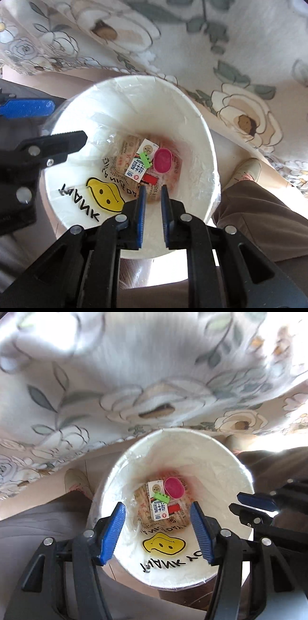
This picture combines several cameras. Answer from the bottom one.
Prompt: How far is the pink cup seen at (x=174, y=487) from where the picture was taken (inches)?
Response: roughly 16.7 inches

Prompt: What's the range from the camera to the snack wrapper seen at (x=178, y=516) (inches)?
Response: roughly 16.4 inches

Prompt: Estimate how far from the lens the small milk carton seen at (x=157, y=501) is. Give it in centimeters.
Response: roughly 41.9 centimeters

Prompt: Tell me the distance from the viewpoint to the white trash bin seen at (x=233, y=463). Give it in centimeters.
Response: roughly 21.0 centimeters

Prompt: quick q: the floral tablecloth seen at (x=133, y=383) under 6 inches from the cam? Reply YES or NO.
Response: YES

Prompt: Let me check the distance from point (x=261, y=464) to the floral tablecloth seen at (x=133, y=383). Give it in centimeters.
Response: roughly 38.9 centimeters

